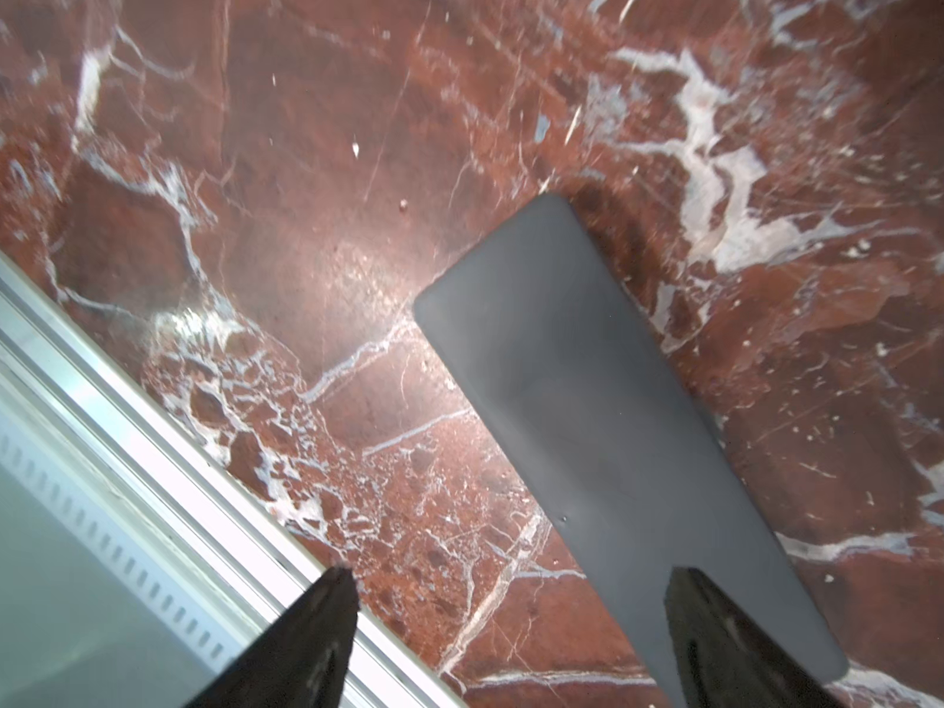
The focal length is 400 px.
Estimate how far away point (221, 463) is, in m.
0.224
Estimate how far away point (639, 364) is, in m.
0.134
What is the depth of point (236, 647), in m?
0.252
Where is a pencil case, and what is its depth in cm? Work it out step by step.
Pixel: (600, 399)
Endpoints: (554, 525), (708, 424)
Size in the image = sqrt((708 - 554)^2 + (525 - 424)^2) = 184 px
Real size: about 6.7 cm
Distance from the camera = focal length * real size / size in the image = 400 * 6.7 / 184 = 14.6 cm
